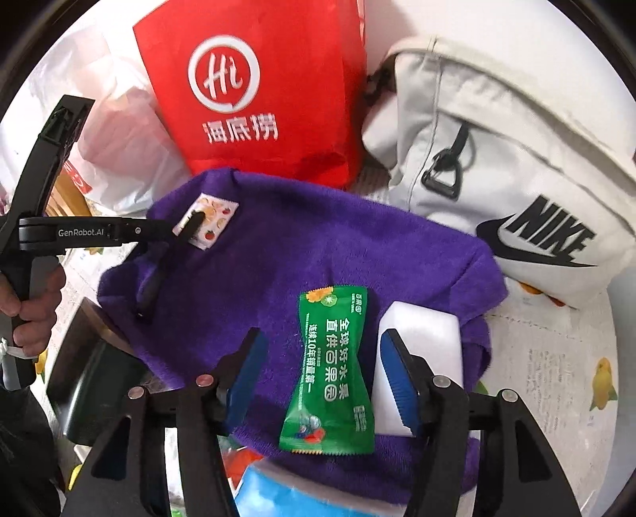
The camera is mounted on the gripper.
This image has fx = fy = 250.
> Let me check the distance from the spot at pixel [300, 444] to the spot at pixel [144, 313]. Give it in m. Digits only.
0.188
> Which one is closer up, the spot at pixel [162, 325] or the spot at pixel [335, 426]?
spot at pixel [335, 426]
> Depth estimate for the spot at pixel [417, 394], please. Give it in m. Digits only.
0.069
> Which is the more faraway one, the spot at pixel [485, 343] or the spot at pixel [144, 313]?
spot at pixel [144, 313]
